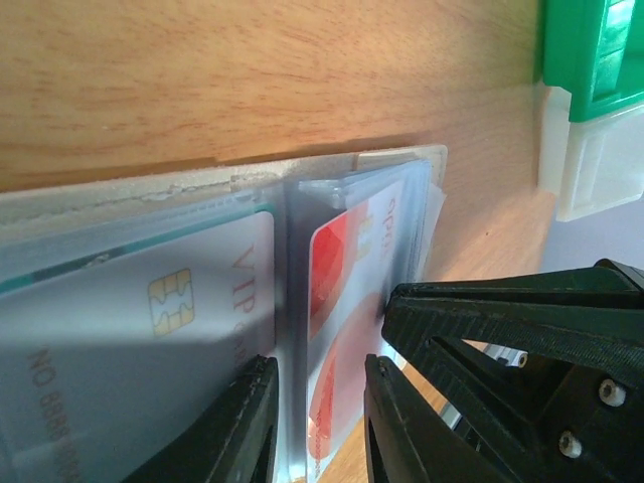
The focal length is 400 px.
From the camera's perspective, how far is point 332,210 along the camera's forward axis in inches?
3.63

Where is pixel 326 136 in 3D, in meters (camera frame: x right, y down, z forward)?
(0.002, -0.027, 0.104)

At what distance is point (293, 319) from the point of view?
0.320 ft

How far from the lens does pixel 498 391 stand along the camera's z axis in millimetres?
137

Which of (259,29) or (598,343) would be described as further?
(598,343)

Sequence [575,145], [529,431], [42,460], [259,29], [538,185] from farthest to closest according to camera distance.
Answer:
[538,185] > [575,145] > [529,431] > [259,29] > [42,460]

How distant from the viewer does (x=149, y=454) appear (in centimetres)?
7.4

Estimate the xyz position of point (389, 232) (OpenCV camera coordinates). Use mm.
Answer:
(22, -2, 124)

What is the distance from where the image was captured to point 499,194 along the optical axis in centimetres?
26.6

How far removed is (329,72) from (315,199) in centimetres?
3.4

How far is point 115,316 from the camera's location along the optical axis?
62 mm

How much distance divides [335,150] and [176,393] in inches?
2.82

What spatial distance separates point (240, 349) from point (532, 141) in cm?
30.5

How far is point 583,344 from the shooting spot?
0.104 m

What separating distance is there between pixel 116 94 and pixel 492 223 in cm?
25.6

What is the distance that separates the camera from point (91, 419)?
0.207 ft

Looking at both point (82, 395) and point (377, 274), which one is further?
point (377, 274)
